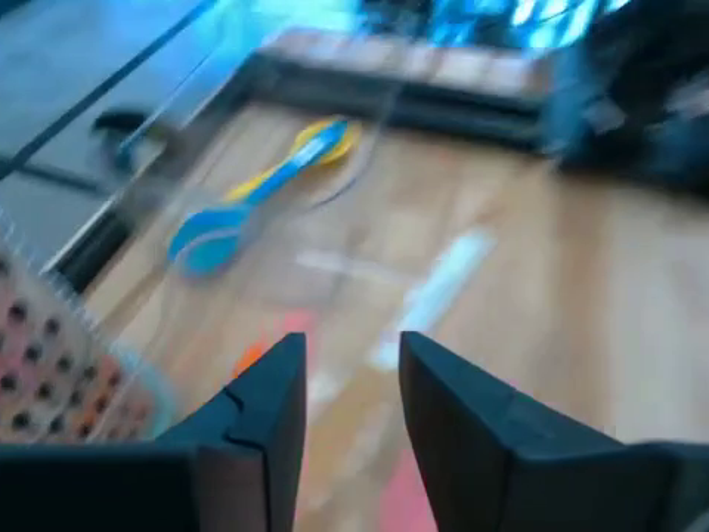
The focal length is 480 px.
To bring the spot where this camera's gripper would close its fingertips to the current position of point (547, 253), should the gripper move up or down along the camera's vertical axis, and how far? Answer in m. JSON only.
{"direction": "up", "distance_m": 0.029}

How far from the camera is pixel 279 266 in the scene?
34.3 centimetres

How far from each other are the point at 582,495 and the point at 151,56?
255.5cm

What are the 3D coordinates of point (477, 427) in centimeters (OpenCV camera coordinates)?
(1.7, 2.3, 6.8)

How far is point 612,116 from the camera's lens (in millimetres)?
402

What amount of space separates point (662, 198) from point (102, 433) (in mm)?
426

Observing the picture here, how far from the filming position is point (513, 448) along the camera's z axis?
6.0 centimetres

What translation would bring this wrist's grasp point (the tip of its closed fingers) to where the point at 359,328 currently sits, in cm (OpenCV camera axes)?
(0.2, 2.1, 20.4)

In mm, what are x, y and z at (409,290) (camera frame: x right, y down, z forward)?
(37, 17, 334)

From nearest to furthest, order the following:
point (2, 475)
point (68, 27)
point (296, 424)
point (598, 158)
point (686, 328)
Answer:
point (2, 475) < point (296, 424) < point (686, 328) < point (598, 158) < point (68, 27)

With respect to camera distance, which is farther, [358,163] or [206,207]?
[358,163]

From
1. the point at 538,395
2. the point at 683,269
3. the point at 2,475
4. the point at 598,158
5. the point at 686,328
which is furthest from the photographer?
the point at 598,158

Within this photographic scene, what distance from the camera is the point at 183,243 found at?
35.1 cm

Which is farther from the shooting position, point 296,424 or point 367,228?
point 367,228

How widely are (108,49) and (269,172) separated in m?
2.320

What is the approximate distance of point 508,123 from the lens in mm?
437

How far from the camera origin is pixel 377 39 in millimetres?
541

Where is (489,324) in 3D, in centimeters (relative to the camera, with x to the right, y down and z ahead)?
(8.7, 3.8, 31.9)

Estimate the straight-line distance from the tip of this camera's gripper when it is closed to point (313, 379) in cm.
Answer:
18.7

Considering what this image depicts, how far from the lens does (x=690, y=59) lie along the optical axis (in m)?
0.363

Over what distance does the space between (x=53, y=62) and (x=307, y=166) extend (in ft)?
7.758

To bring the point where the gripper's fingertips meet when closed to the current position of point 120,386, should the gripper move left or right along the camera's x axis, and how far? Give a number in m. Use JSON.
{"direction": "left", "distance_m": 0.114}

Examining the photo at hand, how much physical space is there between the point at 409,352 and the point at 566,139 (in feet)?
1.235

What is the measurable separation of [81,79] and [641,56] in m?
2.298

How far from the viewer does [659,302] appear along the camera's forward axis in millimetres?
334

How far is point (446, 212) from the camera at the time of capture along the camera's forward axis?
0.384 metres

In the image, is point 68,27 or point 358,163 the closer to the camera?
point 358,163
